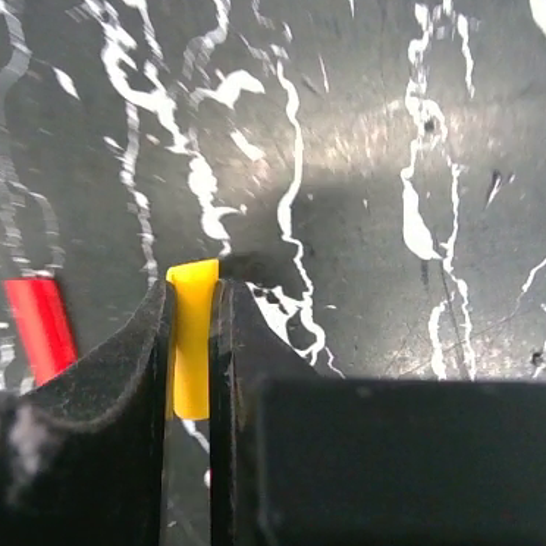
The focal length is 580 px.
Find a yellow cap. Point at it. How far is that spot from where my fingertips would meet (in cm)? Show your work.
Where the fingertips would meet: at (199, 292), depth ~ 14.9 cm
Yellow cap: at (193, 281), depth ~ 14.3 cm
Ahead = object depth - fingertip depth = 14.3 - 14.9 = -0.6 cm
Right of the fingertips ~ -0.1 cm
Down from the fingertips ~ -0.3 cm
Total distance = sqrt(ahead**2 + right**2 + down**2) = sqrt((-0.6)**2 + (-0.1)**2 + (-0.3)**2) = 0.7 cm
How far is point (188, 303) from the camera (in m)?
0.140
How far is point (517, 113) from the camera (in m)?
0.190
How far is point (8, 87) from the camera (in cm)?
21.0
